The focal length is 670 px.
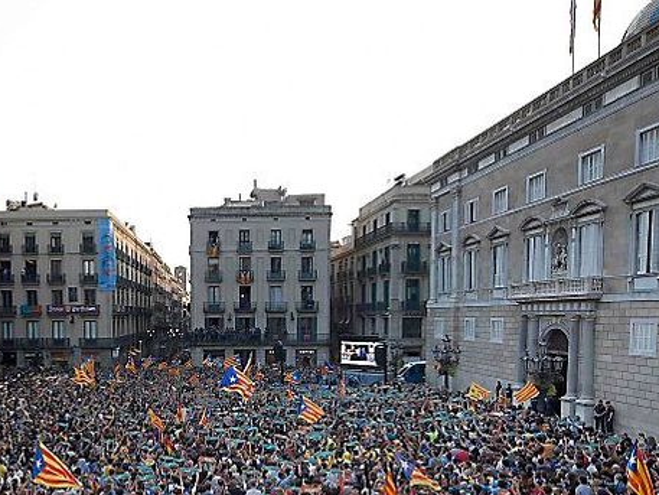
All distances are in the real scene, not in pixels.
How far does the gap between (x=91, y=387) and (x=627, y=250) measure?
85.4ft

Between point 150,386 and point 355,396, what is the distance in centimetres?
1157

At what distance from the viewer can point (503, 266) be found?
3797 cm

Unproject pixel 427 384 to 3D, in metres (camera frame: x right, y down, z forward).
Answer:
(6.11, 9.06, 44.84)

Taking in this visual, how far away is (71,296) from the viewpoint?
181 ft

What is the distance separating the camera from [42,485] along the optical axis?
14802mm

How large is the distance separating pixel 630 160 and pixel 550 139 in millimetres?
6024

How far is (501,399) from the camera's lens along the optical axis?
32.8m

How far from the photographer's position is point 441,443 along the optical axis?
2169 cm

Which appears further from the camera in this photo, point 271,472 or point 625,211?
point 625,211

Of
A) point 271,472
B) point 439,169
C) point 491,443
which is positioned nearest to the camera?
point 271,472

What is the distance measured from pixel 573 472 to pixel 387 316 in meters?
40.9

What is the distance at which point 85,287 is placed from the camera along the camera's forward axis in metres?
55.6

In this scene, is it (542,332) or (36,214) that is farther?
(36,214)

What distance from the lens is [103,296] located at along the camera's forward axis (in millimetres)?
56417

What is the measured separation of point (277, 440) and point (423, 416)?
328 inches

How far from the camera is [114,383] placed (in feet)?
122

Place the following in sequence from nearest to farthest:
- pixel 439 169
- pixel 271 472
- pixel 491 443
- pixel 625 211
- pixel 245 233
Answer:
pixel 271 472, pixel 491 443, pixel 625 211, pixel 439 169, pixel 245 233

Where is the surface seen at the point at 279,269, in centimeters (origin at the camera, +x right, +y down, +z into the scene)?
(-477, 206, 6039)

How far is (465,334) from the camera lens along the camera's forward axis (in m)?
41.7

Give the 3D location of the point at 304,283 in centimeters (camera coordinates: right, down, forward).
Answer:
(-246, 335, 6027)

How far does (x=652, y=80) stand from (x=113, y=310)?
44411mm

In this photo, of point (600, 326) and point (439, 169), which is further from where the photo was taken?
point (439, 169)
